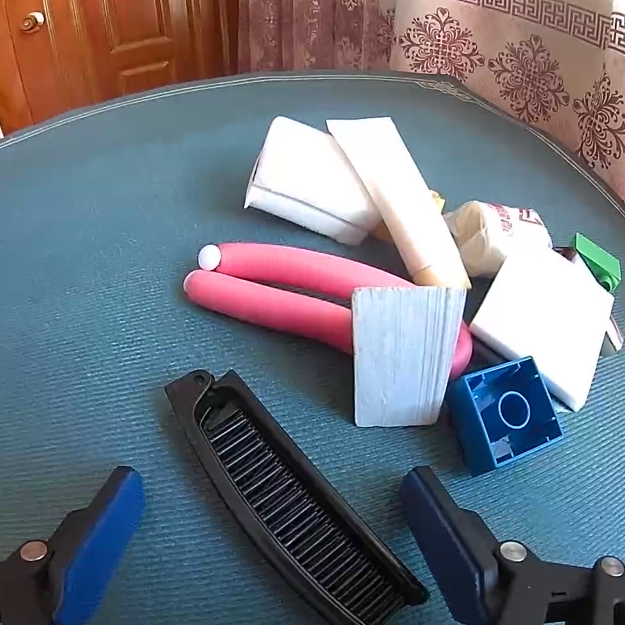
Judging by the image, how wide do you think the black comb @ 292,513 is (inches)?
1.1 in
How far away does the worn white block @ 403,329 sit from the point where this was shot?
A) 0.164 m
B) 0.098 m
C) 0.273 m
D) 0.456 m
B)
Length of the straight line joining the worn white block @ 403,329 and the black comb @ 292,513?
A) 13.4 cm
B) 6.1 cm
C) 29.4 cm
B)
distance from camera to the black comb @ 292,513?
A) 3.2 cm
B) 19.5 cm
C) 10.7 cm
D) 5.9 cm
C)
